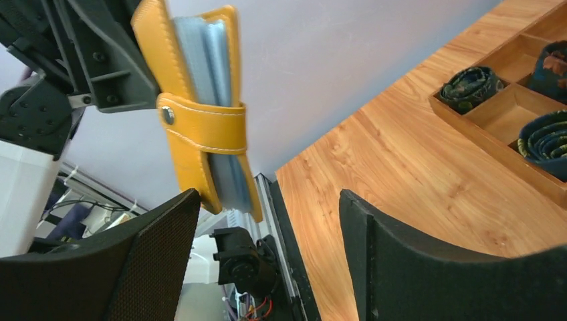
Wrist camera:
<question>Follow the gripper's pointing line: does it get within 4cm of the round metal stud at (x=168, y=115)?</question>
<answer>No.</answer>
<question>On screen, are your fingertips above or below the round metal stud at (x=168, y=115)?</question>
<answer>In the photo, the fingertips are below the round metal stud at (x=168, y=115).</answer>
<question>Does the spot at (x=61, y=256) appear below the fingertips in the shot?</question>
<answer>Yes.</answer>
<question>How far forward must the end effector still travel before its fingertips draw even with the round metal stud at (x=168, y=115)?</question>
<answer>Roughly 2.6cm ahead of the tips.</answer>
